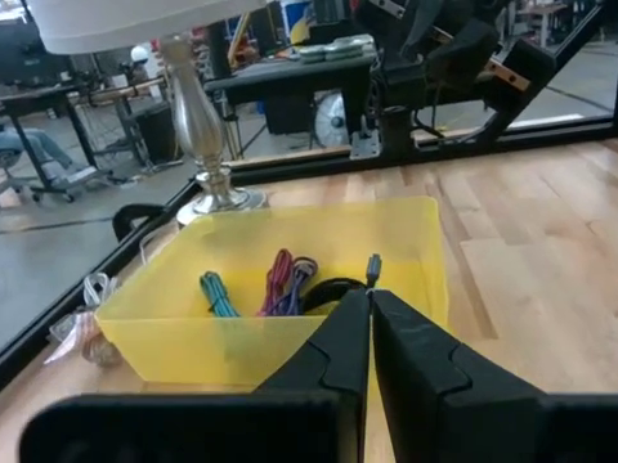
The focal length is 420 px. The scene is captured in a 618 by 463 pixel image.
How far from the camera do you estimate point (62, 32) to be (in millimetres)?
455

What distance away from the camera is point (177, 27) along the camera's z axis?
0.431 m

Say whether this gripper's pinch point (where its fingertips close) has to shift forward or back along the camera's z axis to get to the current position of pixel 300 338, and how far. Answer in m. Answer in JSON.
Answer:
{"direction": "forward", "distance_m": 0.185}

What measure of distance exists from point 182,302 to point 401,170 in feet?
1.594

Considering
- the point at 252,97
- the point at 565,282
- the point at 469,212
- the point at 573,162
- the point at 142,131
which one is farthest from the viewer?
the point at 142,131

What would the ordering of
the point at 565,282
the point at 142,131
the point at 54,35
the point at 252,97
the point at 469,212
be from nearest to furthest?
the point at 565,282
the point at 54,35
the point at 469,212
the point at 252,97
the point at 142,131

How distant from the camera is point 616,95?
0.706 metres

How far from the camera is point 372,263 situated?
41.5cm

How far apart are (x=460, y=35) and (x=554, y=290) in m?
0.247

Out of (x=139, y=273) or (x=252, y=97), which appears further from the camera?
(x=252, y=97)

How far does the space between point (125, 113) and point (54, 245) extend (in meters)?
1.280

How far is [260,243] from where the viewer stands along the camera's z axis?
494 mm

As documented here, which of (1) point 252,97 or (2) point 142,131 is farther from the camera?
(2) point 142,131

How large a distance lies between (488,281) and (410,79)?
1.168ft

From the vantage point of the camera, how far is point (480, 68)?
0.374 m

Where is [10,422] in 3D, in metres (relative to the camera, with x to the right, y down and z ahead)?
(-0.242, 0.156, 0.348)

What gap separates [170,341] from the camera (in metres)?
0.323

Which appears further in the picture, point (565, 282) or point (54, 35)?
point (54, 35)

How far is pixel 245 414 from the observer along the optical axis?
0.035 m

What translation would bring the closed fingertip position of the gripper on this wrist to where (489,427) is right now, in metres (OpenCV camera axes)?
(0.003, 0.000, -0.066)

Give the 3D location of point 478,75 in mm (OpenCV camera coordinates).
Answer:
(160, -147, 385)

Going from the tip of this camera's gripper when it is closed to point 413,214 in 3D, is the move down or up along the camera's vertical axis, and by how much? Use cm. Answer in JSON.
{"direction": "up", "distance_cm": 3.9}

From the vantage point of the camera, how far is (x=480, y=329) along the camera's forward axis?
1.127ft

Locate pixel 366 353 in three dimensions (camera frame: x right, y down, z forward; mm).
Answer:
(10, 21, 70)

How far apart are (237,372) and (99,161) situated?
13.877 ft

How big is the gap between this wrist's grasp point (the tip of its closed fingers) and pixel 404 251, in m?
0.359

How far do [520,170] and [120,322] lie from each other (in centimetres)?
62.2
